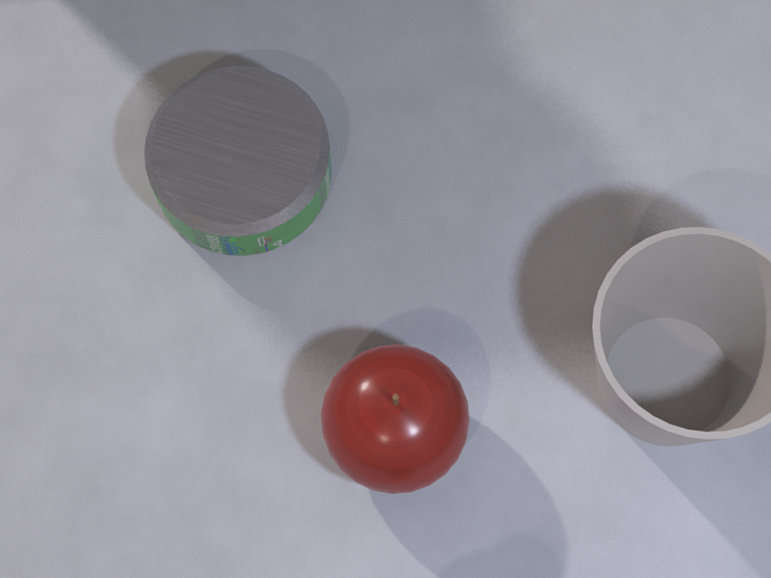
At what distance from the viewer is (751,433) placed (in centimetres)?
62.4

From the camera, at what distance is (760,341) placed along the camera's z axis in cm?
59.6

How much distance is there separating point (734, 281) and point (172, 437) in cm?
25.7

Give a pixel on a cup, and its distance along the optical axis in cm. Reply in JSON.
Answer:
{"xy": [686, 337], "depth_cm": 63.4}

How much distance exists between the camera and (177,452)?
0.622 metres

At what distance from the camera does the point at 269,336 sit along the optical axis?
2.095 ft

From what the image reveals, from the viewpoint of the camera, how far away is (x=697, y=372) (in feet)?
2.063

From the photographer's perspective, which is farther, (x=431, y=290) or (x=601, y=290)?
(x=431, y=290)

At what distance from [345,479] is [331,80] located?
19.8cm

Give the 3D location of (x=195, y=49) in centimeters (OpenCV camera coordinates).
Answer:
(-9.4, -11.9, 68.5)

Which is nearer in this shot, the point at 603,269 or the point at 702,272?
the point at 702,272

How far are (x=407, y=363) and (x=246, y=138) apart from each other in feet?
0.443

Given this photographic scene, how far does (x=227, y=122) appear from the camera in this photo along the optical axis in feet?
2.081

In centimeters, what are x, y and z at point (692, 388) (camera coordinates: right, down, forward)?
(13.9, 4.5, 62.6)

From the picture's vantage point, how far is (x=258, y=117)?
2.083ft

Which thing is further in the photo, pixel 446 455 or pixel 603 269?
pixel 603 269

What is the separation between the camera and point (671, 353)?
2.072 feet

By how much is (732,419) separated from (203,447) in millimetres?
233
